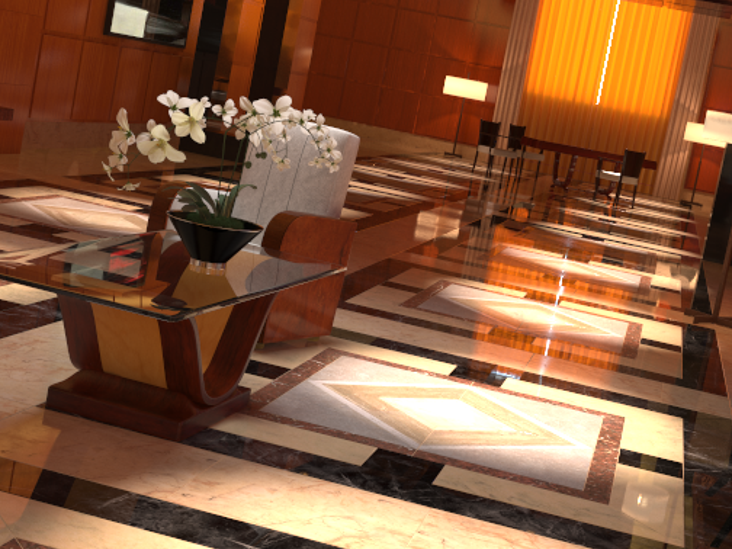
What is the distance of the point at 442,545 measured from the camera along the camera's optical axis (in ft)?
11.8

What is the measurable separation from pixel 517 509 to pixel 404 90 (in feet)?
72.5

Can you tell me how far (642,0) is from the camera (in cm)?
2084

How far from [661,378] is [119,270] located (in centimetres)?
344

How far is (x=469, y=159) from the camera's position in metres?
25.2

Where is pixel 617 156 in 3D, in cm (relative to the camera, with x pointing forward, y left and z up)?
(2012, -398, 187)

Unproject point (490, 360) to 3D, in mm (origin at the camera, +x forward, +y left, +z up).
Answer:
(6187, -597, -414)

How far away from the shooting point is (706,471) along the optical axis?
16.0ft

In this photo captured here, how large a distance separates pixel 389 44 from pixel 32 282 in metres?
22.5

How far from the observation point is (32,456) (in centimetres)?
369

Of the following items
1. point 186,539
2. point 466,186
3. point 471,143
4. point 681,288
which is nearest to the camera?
point 186,539

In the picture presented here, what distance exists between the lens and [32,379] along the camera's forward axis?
4.45 meters

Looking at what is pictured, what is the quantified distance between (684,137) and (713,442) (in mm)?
19059

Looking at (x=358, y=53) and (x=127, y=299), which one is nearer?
(x=127, y=299)

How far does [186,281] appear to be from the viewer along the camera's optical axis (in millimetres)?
4066

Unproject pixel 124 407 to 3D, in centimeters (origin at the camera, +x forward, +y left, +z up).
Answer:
(411, 76, -42)

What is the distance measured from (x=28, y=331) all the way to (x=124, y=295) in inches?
61.8

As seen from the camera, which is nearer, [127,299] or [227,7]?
[127,299]

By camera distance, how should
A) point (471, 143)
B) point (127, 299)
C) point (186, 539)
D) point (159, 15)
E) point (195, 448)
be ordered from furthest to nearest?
point (471, 143) → point (159, 15) → point (195, 448) → point (127, 299) → point (186, 539)

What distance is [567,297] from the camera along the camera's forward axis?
28.9 ft

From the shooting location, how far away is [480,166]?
23247mm

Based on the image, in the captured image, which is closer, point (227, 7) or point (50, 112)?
point (50, 112)

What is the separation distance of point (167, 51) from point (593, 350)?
8489 mm
